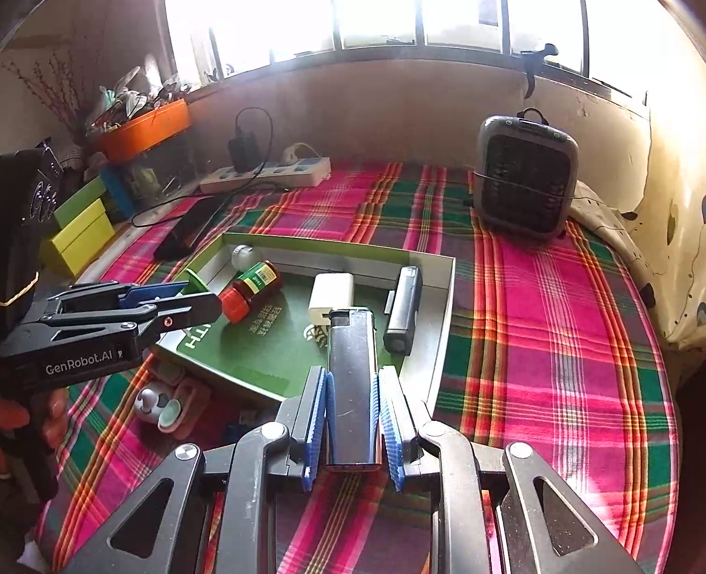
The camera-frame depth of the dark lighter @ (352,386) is 4.5 inches.
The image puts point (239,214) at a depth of 15.5 inches.
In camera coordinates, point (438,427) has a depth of 3.0 inches.
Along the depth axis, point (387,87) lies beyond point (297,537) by 11.0 inches.
